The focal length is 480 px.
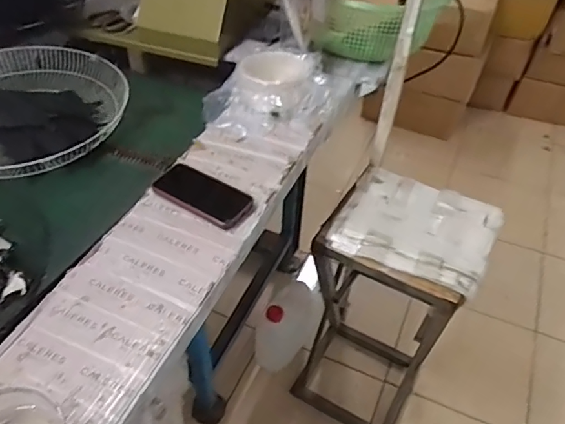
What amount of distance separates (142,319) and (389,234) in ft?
1.781

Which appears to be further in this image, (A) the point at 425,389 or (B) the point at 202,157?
(A) the point at 425,389

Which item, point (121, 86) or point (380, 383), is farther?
point (380, 383)

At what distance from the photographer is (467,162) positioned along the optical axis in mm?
2210

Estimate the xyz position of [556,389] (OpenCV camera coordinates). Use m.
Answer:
(0.790, 0.516, 1.437)

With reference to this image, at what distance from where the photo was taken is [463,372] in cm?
148.4

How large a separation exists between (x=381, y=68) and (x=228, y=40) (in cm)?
41.7

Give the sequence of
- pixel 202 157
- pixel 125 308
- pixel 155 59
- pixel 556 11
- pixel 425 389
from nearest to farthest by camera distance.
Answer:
pixel 125 308, pixel 202 157, pixel 425 389, pixel 155 59, pixel 556 11

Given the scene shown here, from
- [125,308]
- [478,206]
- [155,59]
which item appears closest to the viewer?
[125,308]

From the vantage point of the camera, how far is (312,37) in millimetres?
1044

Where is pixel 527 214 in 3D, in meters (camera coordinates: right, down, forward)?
(0.981, 0.016, 2.041)

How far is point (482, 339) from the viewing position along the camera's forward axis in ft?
5.141

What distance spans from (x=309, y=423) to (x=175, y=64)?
4.024 feet

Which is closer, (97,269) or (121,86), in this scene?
(97,269)

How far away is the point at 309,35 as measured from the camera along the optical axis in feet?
3.401

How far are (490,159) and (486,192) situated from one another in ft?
0.729

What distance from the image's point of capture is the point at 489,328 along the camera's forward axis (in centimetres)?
159.8

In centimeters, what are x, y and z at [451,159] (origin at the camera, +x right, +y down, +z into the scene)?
(73.1, -22.2, 220.1)

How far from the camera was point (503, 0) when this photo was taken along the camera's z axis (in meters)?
2.322

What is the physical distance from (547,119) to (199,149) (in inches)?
85.71

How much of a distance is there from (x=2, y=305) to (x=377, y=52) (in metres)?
0.886

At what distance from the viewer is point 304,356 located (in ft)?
4.685

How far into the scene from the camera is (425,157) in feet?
7.082
